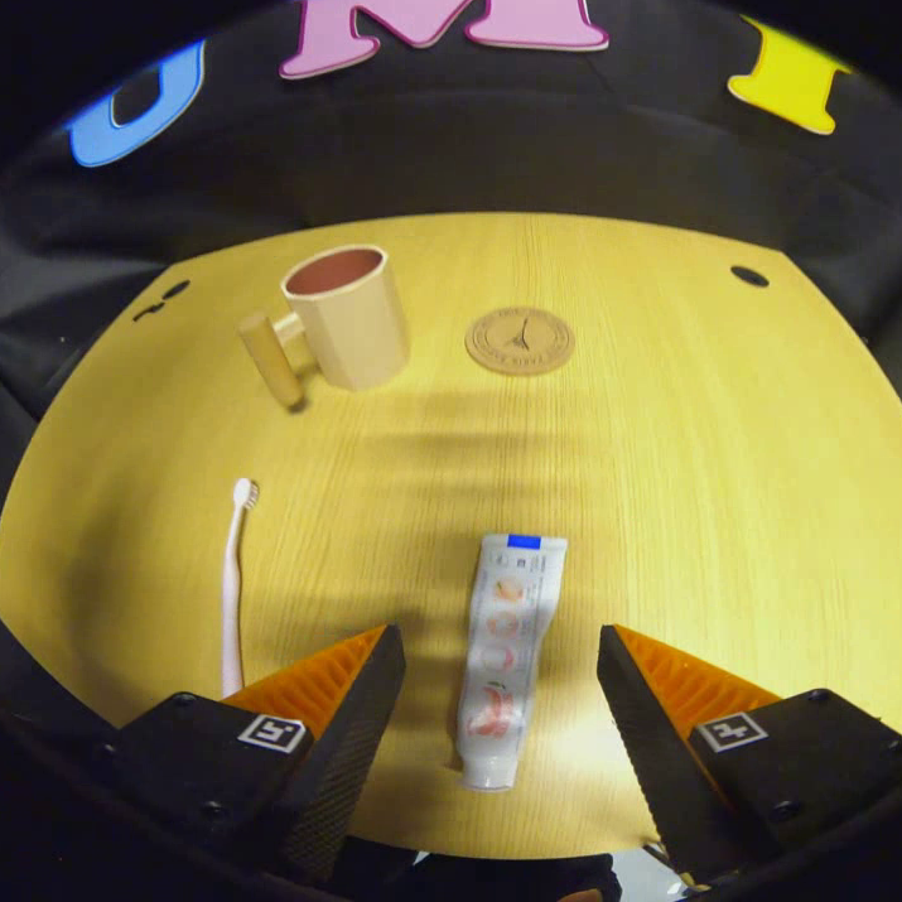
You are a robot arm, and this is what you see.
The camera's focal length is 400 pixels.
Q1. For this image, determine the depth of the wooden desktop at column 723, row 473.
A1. Looks like 266 millimeters.

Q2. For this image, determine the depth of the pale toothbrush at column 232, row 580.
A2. Looks like 222 millimeters.

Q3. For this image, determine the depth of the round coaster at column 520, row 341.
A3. Looks like 340 millimeters.

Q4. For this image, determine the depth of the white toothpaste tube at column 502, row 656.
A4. Looks like 183 millimeters.

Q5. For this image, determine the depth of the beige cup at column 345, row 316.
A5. Looks like 253 millimeters.

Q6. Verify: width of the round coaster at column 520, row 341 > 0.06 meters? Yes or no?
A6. yes

